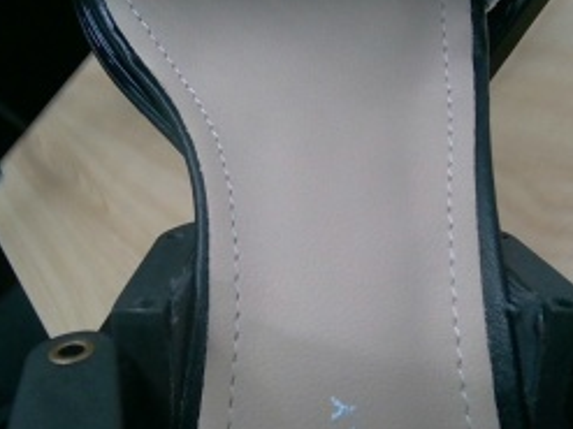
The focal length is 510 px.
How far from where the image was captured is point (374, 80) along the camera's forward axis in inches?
3.32

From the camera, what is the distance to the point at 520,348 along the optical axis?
72 millimetres

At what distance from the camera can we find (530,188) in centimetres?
22.8

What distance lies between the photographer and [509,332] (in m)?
0.072

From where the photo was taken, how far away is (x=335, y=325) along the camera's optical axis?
7.6cm

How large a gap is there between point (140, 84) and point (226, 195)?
0.98 inches

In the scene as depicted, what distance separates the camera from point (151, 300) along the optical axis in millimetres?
70

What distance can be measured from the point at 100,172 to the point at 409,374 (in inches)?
17.44

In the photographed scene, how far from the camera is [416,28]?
0.084 metres

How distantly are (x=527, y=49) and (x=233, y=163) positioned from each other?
0.245 metres

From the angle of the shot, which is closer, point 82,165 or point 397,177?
point 397,177

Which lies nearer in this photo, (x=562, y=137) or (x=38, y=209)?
(x=562, y=137)

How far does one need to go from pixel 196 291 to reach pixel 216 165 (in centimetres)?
2.1

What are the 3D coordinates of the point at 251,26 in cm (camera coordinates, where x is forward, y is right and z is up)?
(8.5, -0.6, 3.1)

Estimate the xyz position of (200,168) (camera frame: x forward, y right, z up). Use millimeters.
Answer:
(84, -14, 8)

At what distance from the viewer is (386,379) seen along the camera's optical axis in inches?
2.81

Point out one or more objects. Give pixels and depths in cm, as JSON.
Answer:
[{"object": "beige stitched insole", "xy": [337, 184], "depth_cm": 8.4}]

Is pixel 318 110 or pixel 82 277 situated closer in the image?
pixel 318 110
